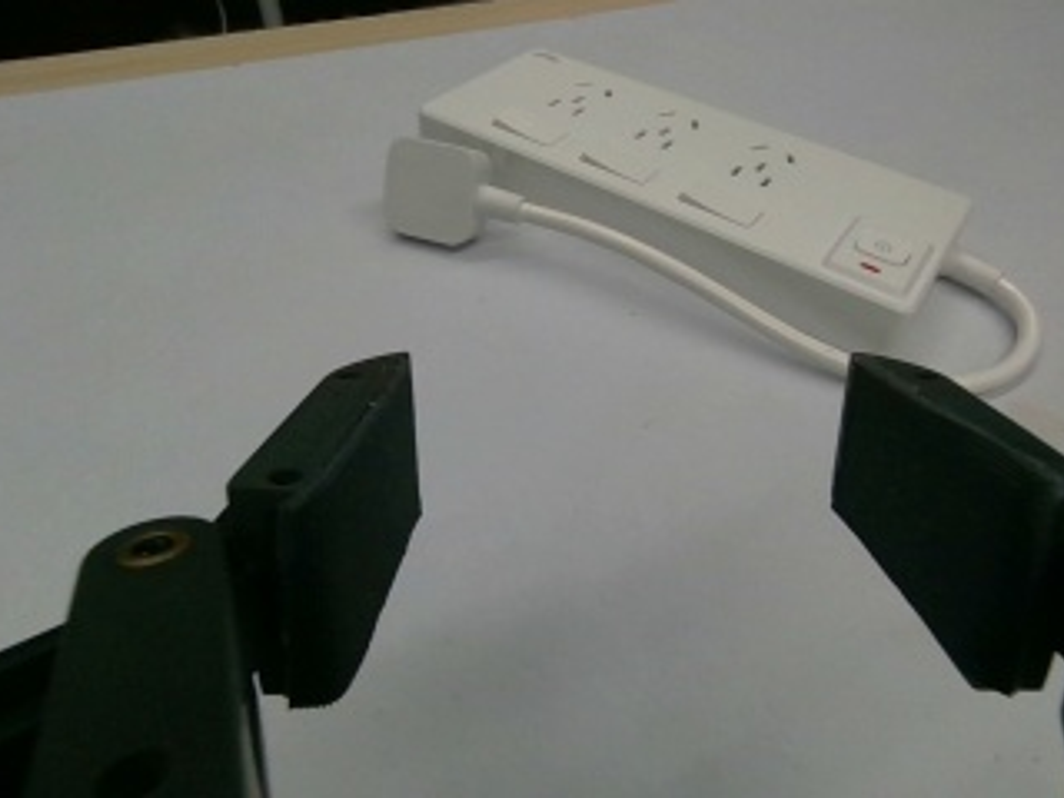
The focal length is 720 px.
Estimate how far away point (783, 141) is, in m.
0.30
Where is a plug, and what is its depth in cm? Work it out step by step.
Pixel: (433, 187)
Edge pixels: (386, 185), (518, 205)
Span in pixels = sqrt((518 - 386)**2 + (205 - 185)**2) = 134 px
True span ~ 5.1 cm
Distance from the camera = focal length * true span / span in pixels = 720 * 5.1 / 134 = 27.4 cm
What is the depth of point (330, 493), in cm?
7.5
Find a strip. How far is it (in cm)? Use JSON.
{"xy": [693, 164], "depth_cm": 28.4}
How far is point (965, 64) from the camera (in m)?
0.43
